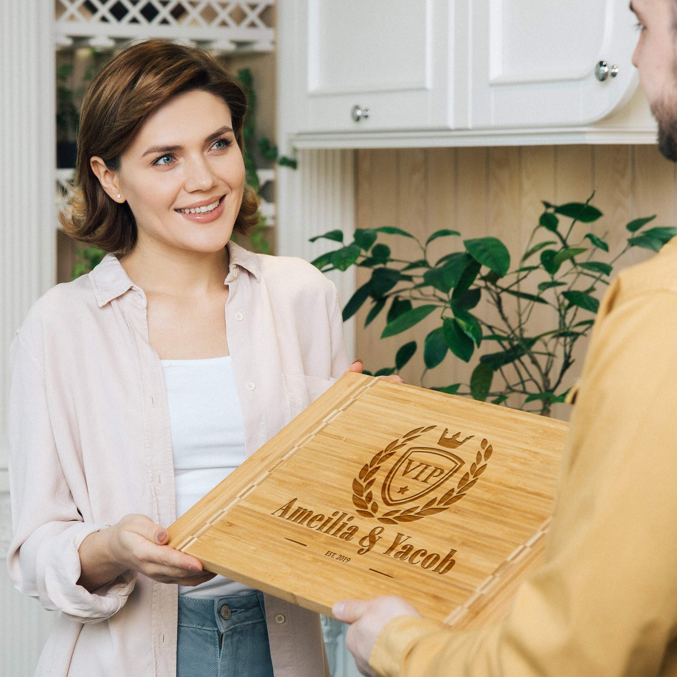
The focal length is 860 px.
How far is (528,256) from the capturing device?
171 centimetres

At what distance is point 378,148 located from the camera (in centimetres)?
252

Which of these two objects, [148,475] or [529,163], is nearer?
[148,475]

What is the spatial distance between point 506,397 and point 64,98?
1565 mm

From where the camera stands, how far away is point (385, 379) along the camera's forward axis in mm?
1180

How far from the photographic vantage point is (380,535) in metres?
0.91

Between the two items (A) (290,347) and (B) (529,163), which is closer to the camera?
(A) (290,347)

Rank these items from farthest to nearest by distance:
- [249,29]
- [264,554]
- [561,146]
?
[249,29] > [561,146] > [264,554]

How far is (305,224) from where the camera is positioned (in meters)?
2.49

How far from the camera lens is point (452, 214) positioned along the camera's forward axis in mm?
2328

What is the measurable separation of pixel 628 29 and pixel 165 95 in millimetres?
791

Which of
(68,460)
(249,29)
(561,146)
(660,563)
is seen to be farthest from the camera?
(249,29)

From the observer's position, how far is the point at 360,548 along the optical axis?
35.4 inches

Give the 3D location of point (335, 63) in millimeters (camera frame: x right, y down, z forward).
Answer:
(-7, -682, 2127)

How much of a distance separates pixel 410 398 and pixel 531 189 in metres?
1.16

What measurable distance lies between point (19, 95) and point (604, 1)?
1394 mm

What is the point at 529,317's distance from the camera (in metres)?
2.09

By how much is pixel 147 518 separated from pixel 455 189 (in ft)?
4.91

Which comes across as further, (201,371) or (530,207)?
(530,207)

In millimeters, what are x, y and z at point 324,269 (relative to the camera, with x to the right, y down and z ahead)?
(-39, -201, 2484)

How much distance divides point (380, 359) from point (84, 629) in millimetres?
1487

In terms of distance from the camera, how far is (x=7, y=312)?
6.93ft

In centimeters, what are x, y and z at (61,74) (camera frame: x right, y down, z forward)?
(-79, -75, 245)
